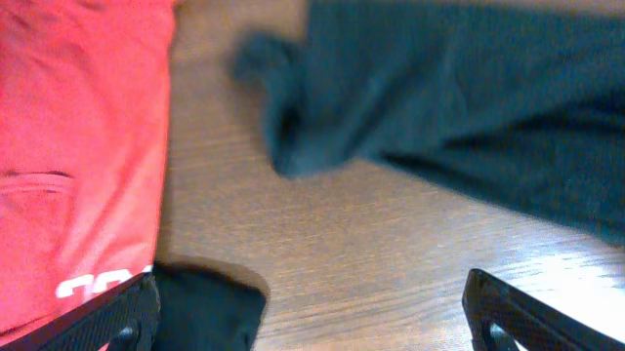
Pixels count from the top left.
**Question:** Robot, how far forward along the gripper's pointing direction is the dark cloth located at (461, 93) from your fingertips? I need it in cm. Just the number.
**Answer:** 21.3

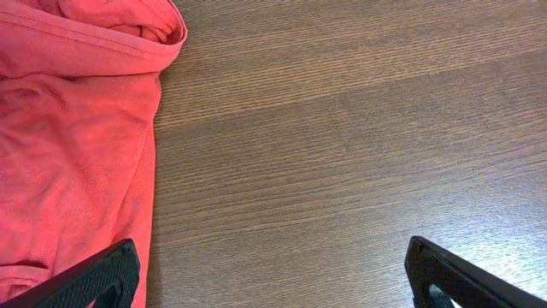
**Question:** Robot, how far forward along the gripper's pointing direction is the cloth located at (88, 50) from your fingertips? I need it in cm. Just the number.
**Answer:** 15.8

